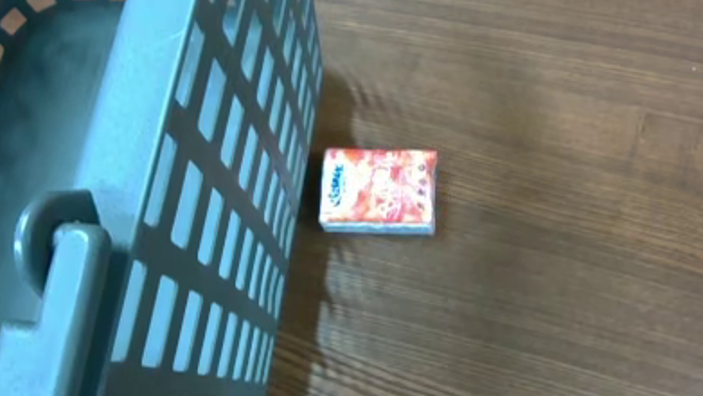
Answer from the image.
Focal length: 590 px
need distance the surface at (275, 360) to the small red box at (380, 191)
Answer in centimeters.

12.7 centimeters

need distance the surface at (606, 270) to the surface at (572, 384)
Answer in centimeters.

7.6 centimeters

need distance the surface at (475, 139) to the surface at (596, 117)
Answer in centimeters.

8.5 centimeters

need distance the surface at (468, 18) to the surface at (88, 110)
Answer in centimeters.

28.2 centimeters

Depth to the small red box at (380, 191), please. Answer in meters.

0.372 meters

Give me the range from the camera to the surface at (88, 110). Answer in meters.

0.426 meters

